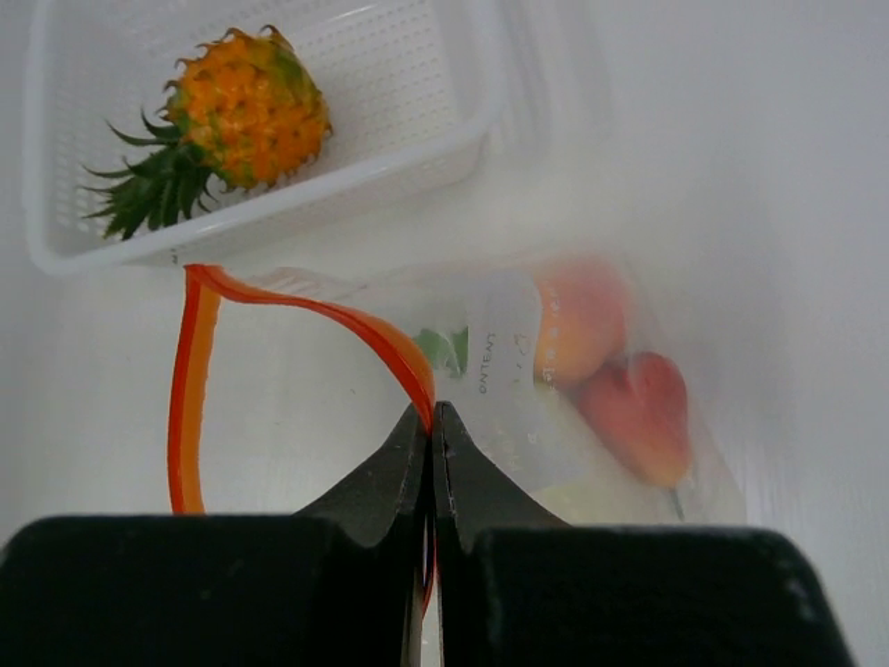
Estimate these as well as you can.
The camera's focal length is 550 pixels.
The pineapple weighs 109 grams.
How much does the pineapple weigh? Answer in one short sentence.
The pineapple weighs 109 grams.

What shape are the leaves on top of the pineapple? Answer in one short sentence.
The leaves are long, narrow and pointed.

Looking at the peach fruit at pixel (577, 323), how wide is it in millimeters? Number only.
58

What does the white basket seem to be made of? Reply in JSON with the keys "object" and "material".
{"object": "white basket", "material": "plastic"}

What does the red fruit at pixel (639, 410) measure across in millimeters? Number only.
80

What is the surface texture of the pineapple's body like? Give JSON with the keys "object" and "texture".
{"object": "pineapple", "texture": "bumpy"}

